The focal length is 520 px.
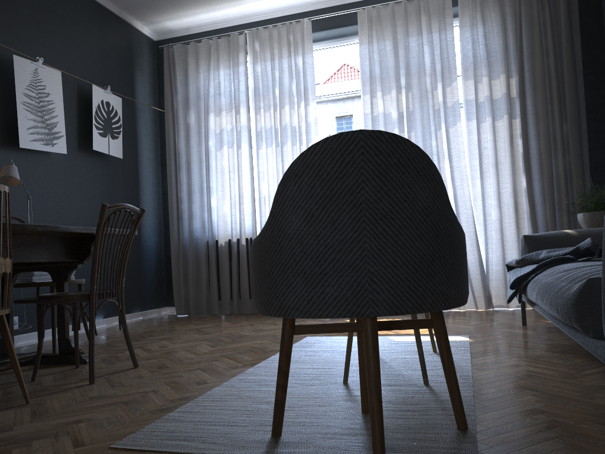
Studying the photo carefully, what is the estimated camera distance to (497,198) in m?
4.45

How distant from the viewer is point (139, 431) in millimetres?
1620

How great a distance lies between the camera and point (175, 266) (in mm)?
5313

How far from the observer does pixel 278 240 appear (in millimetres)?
1386

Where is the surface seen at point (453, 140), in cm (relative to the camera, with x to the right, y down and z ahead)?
(130, -81, 451)

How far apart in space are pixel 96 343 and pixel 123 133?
7.33 feet

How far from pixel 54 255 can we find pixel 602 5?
15.2 ft

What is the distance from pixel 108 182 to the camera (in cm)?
476

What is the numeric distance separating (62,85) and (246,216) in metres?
1.95

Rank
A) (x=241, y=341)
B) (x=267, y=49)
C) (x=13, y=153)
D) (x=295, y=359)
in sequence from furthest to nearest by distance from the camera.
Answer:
(x=267, y=49) → (x=13, y=153) → (x=241, y=341) → (x=295, y=359)

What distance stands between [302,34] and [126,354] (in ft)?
11.0

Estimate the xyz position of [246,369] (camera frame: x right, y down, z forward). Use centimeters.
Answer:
(-27, 63, 249)

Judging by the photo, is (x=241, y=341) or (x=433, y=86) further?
(x=433, y=86)

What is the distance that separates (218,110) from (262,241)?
13.3 ft

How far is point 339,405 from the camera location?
179cm

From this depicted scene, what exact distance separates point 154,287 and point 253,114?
2.01 meters

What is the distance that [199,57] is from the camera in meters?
5.35

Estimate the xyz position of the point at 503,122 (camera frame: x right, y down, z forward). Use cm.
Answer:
(169, -95, 442)

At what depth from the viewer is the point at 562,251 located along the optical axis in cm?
275

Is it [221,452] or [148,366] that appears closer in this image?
[221,452]

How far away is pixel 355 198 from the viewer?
4.20 ft

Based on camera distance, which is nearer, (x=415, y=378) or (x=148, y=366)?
(x=415, y=378)

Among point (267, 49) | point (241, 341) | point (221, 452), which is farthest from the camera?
point (267, 49)
